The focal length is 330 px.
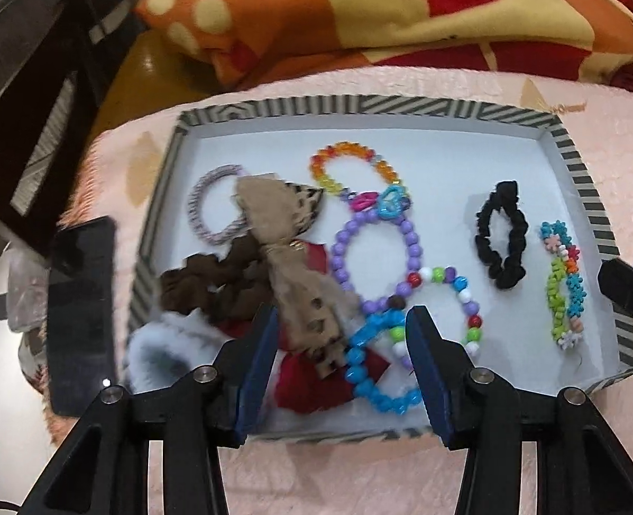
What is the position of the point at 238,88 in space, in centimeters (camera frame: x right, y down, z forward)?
(-7.6, -15.7, 27.1)

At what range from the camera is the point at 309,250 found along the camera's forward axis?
0.628 feet

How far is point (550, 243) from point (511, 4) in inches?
9.17

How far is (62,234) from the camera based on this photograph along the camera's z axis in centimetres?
22.7

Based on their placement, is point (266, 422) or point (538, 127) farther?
point (538, 127)

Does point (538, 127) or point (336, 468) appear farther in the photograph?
point (538, 127)

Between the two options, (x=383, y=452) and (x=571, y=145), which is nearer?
(x=383, y=452)

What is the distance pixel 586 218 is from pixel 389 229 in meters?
0.165

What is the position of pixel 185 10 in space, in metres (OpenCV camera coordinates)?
(-0.112, -0.197, 0.193)

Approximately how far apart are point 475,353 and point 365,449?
8.9 cm

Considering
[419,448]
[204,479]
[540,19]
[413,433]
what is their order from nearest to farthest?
1. [204,479]
2. [413,433]
3. [419,448]
4. [540,19]

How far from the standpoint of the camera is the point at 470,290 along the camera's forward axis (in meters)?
0.197

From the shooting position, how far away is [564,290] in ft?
0.618

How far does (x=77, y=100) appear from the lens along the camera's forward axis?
1.256ft

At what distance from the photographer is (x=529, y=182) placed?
0.735 feet

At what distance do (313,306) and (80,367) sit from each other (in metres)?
0.186

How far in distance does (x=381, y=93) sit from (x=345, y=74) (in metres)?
0.035

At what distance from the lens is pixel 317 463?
166 millimetres

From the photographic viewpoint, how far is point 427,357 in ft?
0.299

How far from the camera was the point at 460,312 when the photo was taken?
19.2cm

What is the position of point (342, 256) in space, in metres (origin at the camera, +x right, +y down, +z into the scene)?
(0.017, -0.001, 0.210)

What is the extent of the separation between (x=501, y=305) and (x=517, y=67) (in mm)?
259

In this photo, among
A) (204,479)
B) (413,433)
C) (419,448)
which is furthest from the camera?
(419,448)
